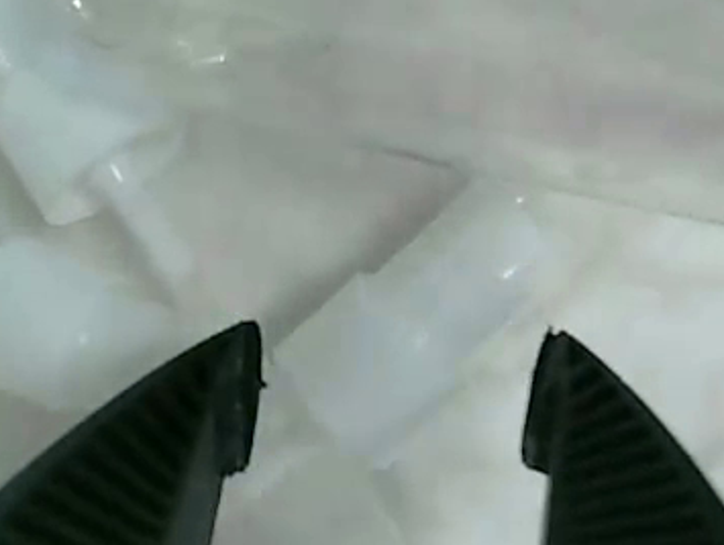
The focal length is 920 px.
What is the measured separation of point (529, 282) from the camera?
0.449 ft

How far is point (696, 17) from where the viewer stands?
0.129 meters

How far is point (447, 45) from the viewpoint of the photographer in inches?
5.29

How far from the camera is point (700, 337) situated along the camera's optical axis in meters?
0.137

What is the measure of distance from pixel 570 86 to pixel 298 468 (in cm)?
7.2

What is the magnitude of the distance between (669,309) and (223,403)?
6.7cm

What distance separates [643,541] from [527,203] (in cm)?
5.7

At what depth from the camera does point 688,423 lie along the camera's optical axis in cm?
13.8

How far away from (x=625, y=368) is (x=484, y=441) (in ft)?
0.078

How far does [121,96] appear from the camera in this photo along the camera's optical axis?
0.142 metres

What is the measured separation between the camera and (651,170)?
0.440 ft

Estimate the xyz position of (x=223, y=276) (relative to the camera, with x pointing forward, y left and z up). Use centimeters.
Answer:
(14.5, 2.2, -0.1)

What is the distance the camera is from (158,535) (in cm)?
9.5

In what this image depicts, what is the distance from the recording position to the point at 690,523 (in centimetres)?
9.8

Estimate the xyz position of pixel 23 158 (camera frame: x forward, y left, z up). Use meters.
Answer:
(0.143, 0.053, 0.018)

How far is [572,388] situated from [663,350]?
0.026m

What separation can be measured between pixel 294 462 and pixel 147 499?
50 mm

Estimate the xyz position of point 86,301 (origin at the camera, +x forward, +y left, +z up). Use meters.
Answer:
(0.145, 0.044, -0.005)
